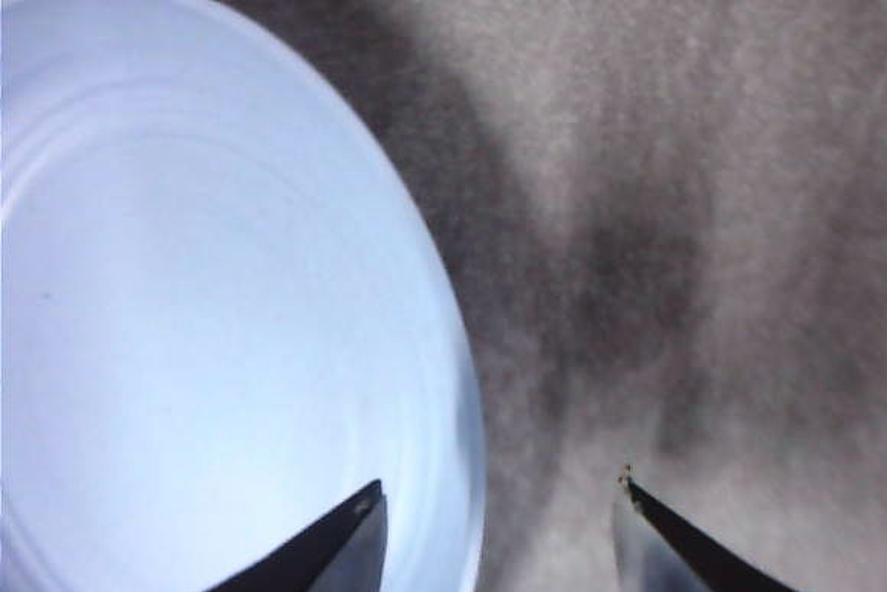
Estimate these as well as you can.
the plate at (236, 344) sideways correction - left: 6.7 cm
axial distance tip to the plate at (236, 344) - 5.8 cm
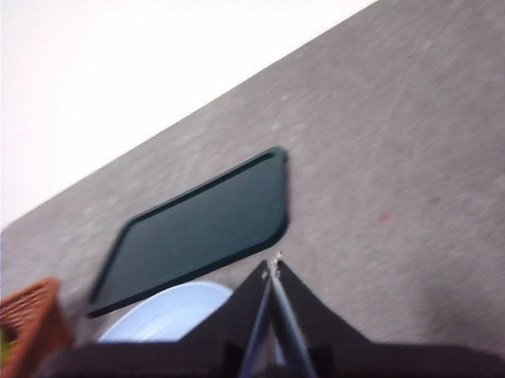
the light blue plate at (174, 311) sideways correction - left: 8.5 cm
axial distance tip to the basket at (43, 319) - 18.0 cm
